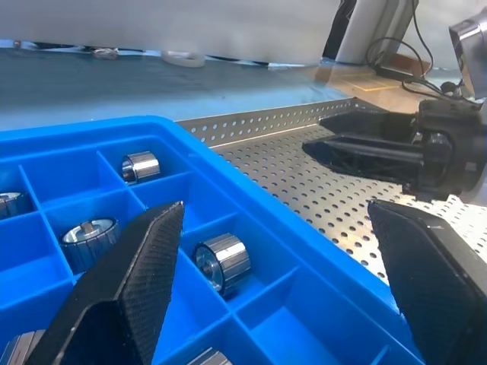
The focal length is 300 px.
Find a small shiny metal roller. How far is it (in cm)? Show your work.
Position in the image: (139, 166)
Endpoints: (121, 171), (158, 162)
Size in pixels = sqrt((158 - 121)^2 + (171 - 162)^2) = 38 px
Actual size: about 2.9 cm
Depth = focal length * actual size / size in pixels = 300 * 2.9 / 38 = 22.9 cm
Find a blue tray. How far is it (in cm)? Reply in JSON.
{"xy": [305, 309], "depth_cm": 17.5}
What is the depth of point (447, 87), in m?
0.923
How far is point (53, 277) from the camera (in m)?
0.175
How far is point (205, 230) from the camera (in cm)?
19.0
